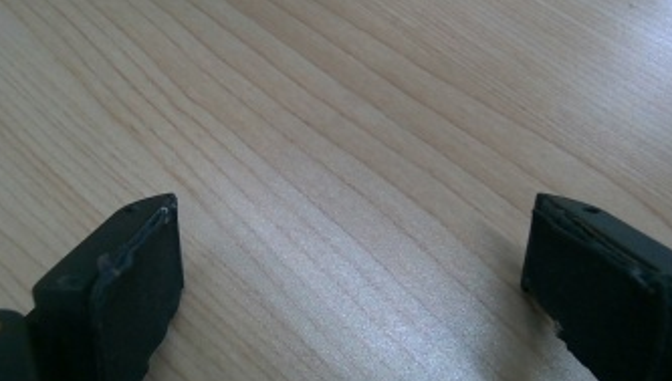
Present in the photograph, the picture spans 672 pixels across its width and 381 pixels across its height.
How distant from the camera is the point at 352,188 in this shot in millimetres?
115

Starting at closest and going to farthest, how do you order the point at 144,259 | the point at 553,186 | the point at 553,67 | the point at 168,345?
the point at 144,259, the point at 168,345, the point at 553,186, the point at 553,67

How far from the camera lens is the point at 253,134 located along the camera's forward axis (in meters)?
0.12

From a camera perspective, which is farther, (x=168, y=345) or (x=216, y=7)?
(x=216, y=7)

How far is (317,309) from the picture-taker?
99 mm

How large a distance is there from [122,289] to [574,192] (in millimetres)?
109

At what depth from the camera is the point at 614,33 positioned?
0.15 meters

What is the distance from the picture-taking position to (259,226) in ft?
0.36

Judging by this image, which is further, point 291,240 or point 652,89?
point 652,89

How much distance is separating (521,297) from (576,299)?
0.084 ft

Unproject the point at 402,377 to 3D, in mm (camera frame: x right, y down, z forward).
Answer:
(14, 40, 93)

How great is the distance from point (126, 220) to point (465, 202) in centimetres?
8.0

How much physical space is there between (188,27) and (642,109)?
14.1 centimetres

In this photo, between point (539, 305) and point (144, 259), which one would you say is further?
point (539, 305)

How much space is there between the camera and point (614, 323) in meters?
0.07

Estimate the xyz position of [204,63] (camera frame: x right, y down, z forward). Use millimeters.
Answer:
(-41, -40, 135)

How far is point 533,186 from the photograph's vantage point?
11.7 cm

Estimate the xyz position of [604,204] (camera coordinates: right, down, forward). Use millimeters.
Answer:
(69, 4, 115)

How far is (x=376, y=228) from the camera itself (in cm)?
10.9

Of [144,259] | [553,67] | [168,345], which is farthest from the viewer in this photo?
[553,67]

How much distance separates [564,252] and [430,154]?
0.05 m

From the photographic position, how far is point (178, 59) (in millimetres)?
135

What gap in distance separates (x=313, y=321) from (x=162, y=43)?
10.1 cm
